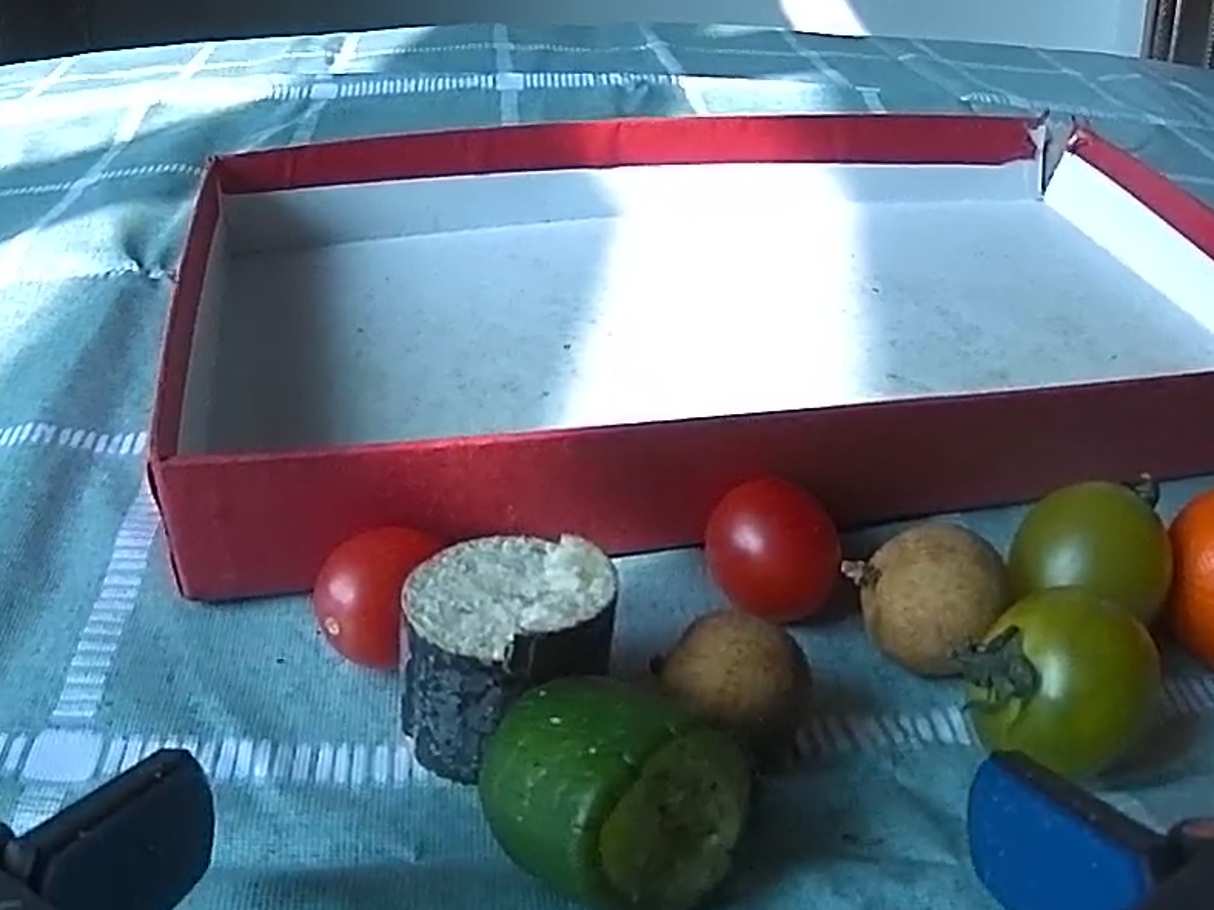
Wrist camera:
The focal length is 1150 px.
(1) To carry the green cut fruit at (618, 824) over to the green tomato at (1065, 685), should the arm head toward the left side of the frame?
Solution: no
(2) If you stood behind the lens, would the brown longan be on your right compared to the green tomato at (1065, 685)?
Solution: no
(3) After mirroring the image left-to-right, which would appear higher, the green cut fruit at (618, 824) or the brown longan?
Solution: the brown longan
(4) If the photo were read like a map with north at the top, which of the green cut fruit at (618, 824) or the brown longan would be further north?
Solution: the brown longan
